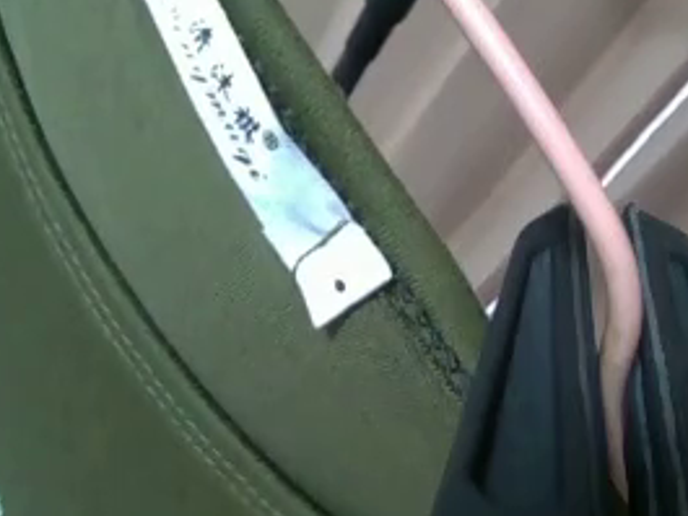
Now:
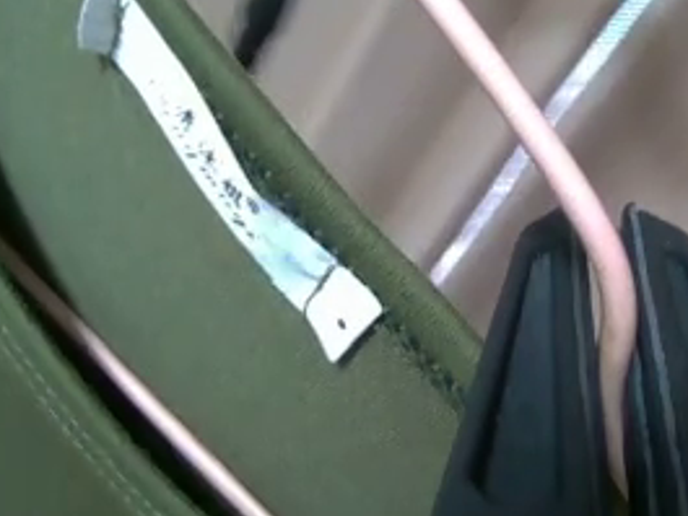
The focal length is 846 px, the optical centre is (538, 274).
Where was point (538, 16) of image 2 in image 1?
[657, 17]
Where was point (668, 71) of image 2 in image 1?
out of view
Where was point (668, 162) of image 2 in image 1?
out of view
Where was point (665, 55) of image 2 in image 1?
out of view
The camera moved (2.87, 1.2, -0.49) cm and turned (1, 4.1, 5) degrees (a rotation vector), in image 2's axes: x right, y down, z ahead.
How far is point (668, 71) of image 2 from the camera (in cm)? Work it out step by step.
Match in image 1: out of view, so can't triangulate
Depth by eye ≈ 66.9 cm
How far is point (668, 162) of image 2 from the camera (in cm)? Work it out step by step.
Match in image 1: out of view, so can't triangulate
Depth by eye ≈ 70.6 cm
